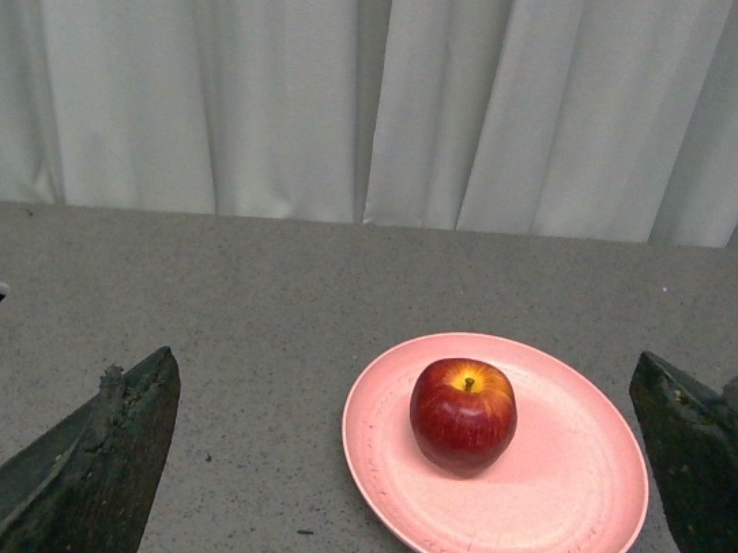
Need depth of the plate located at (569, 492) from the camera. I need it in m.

~0.406 meters

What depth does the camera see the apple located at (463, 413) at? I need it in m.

~0.376 meters

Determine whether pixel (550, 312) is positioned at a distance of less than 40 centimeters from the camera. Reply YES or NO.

NO

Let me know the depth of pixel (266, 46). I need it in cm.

~60.7 centimeters

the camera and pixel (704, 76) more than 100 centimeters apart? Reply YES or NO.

NO

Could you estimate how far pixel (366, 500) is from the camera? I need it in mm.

~360 millimeters

